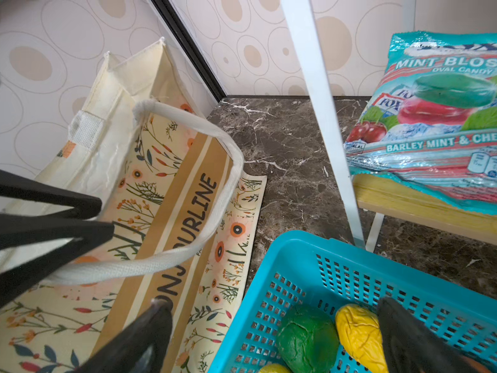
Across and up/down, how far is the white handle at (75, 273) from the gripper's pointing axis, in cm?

left: 14.8, then down: 3.7

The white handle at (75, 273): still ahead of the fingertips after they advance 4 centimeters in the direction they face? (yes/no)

yes

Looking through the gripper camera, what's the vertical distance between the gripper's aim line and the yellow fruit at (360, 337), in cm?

down: 13.6

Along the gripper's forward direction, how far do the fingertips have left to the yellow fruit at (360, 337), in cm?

6.6

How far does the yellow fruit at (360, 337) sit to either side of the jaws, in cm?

right: 8.9

